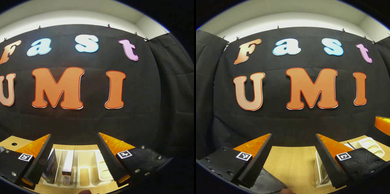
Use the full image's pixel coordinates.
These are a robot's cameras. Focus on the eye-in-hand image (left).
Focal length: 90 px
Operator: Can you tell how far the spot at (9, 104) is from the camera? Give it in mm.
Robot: Looks like 431 mm.
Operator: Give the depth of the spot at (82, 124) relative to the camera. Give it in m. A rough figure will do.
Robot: It's about 0.60 m away.
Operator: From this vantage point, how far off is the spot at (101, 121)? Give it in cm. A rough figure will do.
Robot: Its depth is about 63 cm.
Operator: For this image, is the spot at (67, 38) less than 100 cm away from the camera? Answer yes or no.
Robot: Yes.
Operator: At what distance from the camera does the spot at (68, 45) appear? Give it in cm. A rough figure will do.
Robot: Its depth is about 52 cm.
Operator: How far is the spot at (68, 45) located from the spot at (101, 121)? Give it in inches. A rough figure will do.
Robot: 27 in
